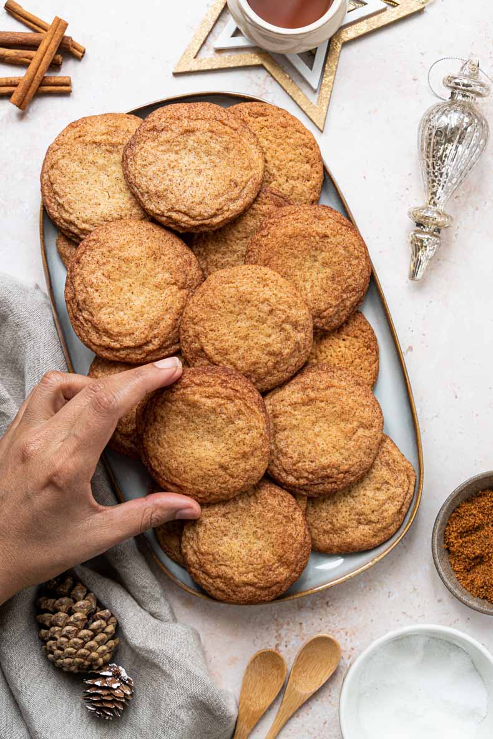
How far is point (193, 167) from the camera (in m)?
0.749
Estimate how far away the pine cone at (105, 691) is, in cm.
77.0
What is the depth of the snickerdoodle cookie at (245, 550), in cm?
74.9
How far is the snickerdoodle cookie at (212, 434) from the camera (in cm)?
73.3
